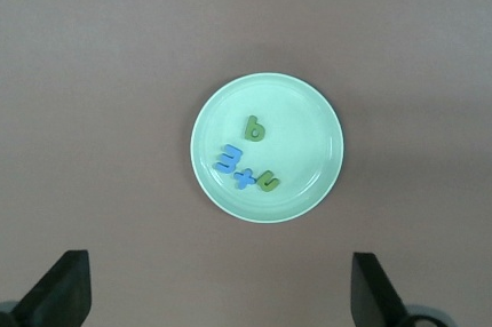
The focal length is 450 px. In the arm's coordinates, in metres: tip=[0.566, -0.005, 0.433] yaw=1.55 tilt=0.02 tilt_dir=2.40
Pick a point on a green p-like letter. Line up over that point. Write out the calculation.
Green p-like letter: pixel (253, 130)
Going straight down, the gripper lands at: (237, 132)
Offset right in the image ≈ 0.022 m
Offset up in the image ≈ 0.002 m
Image right, in the arm's axes = (cos(yaw), sin(yaw)) = (cos(1.55), sin(1.55)) = (0.021, 1.000)
Image up, in the arm's axes = (-sin(yaw), cos(yaw)) = (-1.000, 0.021)
Move = offset right × image right + offset up × image up = 0.022 × (0.021, 1.000) + 0.002 × (-1.000, 0.021) = (-0.002, 0.022) m
Goal = tip + move = (0.566, -0.005) + (-0.002, 0.022) = (0.564, 0.017) m
Distance to move = √((-0.002)² + 0.022²) = 0.022 m
Lined up before the move (within 0.02 m)? 0.022 ≥ 0.02, so no
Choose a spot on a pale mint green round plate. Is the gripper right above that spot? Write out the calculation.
Pale mint green round plate: pixel (279, 167)
Going straight down, the gripper lands at: (237, 132)
Offset right in the image ≈ 0.056 m
Offset up in the image ≈ -0.049 m
Image right, in the arm's axes = (cos(yaw), sin(yaw)) = (cos(1.55), sin(1.55)) = (0.021, 1.000)
Image up, in the arm's axes = (-sin(yaw), cos(yaw)) = (-1.000, 0.021)
Move = offset right × image right + offset up × image up = 0.056 × (0.021, 1.000) + (-0.049) × (-1.000, 0.021) = (0.050, 0.055) m
Goal = tip + move = (0.566, -0.005) + (0.050, 0.055) = (0.616, 0.050) m
Distance to move = √(0.050² + 0.055²) = 0.074 m
Lined up (within 0.02 m)? 0.074 ≥ 0.02, so no
